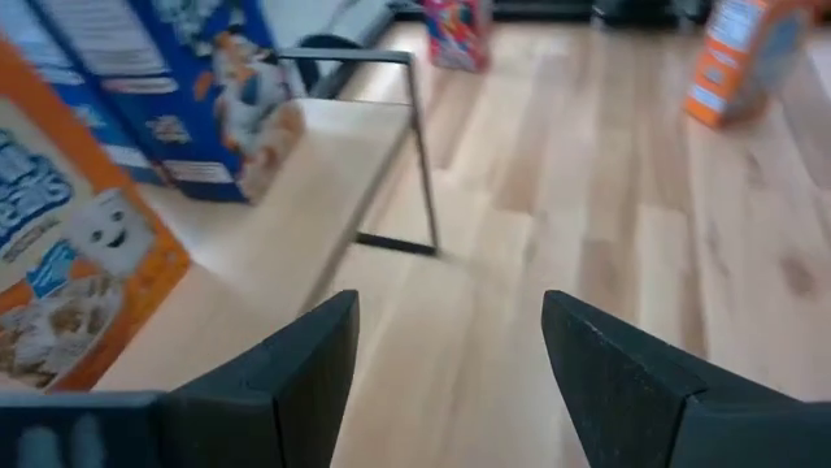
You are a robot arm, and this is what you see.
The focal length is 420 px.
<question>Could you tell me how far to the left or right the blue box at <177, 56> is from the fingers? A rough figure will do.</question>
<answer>103 mm to the left.</answer>
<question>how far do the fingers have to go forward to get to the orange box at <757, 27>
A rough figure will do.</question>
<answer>291 mm.</answer>
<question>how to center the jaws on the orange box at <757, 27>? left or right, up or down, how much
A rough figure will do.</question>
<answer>272 mm to the right, 101 mm up.</answer>
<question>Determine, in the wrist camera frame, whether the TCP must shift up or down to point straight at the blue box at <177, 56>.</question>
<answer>Up.</answer>
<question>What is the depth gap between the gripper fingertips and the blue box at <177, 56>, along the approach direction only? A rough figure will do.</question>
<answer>77 mm.</answer>
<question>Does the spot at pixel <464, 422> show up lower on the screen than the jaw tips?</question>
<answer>Yes.</answer>
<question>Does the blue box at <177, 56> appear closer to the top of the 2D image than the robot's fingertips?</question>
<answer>Yes.</answer>
